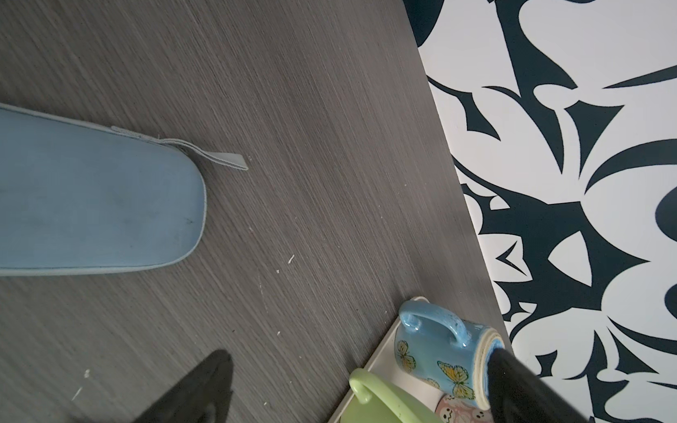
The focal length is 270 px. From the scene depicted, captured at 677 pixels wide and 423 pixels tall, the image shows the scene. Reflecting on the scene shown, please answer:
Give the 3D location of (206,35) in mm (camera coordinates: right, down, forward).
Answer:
(-116, -146, 250)

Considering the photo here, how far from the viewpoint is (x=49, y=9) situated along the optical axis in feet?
0.628

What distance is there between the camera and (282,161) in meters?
0.288

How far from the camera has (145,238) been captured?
0.598 feet

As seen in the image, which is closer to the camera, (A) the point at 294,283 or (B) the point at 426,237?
(A) the point at 294,283

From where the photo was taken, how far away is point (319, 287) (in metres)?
0.306

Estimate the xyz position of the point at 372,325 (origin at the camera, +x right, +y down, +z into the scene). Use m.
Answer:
(0.045, 0.138, 0.353)

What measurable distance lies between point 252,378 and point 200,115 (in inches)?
8.81

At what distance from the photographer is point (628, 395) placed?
0.550 meters

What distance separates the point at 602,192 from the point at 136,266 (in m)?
0.606

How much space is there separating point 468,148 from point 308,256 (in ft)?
1.299

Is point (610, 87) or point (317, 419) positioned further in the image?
point (610, 87)

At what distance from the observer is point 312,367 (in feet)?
0.966

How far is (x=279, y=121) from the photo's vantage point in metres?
0.289

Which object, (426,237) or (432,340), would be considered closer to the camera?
(432,340)

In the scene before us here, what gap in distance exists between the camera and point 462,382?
0.974 feet

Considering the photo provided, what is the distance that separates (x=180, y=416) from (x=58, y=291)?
17.3 centimetres

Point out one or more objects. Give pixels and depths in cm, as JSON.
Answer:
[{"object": "grey wood-grain table", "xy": [294, 146], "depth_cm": 29.8}]
